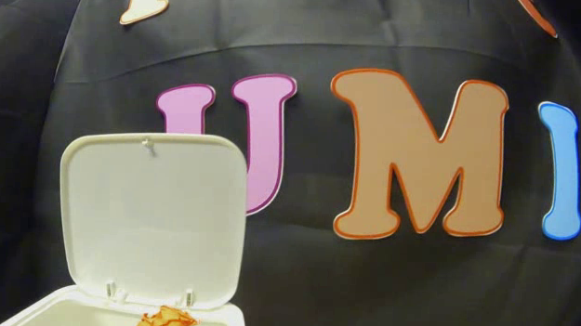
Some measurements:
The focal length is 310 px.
more distant of the spot at (x=302, y=167) / the spot at (x=136, y=129) - The spot at (x=136, y=129)
Euclidean distance the spot at (x=125, y=313) to the spot at (x=402, y=149) - 48 centimeters
the spot at (x=402, y=149) camera range - 49 centimeters
the spot at (x=373, y=74) depth (from camera) - 52 centimeters
